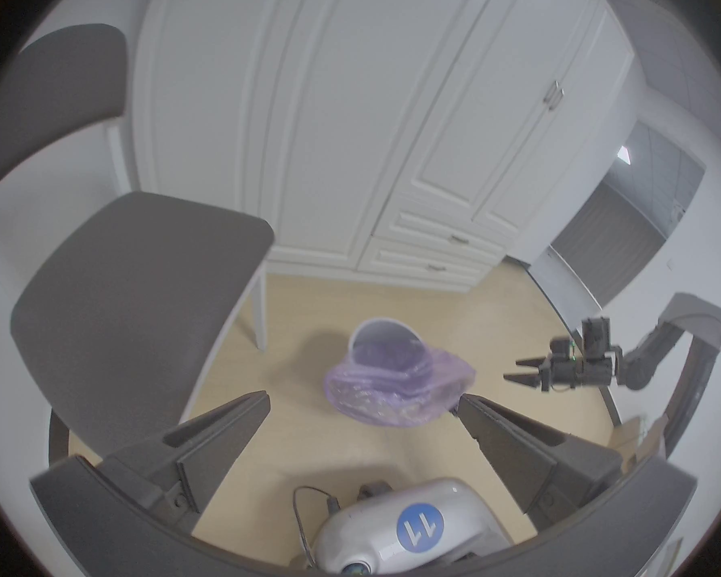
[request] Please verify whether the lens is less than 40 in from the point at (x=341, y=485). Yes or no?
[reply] Yes.
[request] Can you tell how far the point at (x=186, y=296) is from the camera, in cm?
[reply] 19.5 cm.
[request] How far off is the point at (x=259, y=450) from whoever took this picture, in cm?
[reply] 42.1 cm.
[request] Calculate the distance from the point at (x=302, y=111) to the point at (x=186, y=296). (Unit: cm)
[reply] 50.7 cm.
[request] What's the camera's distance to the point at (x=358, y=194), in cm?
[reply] 64.0 cm.
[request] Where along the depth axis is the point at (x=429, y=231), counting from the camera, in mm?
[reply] 805 mm.
